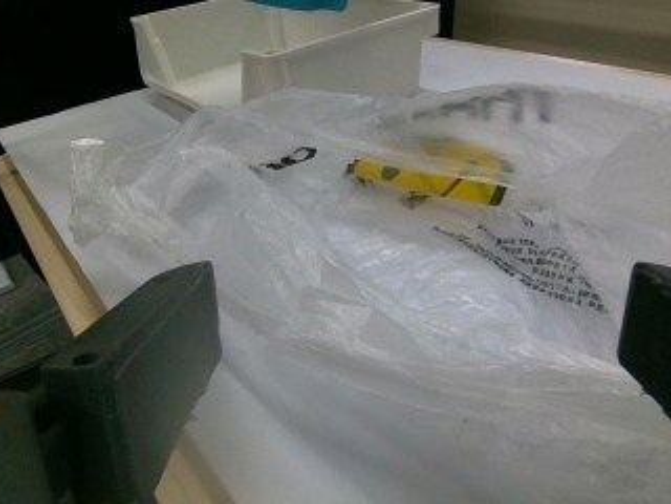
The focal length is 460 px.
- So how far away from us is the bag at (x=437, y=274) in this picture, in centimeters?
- 23.2 centimeters
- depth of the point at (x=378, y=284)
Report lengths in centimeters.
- 23.5 centimeters
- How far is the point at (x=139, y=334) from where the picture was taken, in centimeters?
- 7.1 centimeters
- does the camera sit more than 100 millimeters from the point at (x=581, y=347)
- yes
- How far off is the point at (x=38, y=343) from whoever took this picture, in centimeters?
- 130.8 centimeters
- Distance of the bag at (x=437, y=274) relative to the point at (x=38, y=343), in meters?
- 1.393 meters
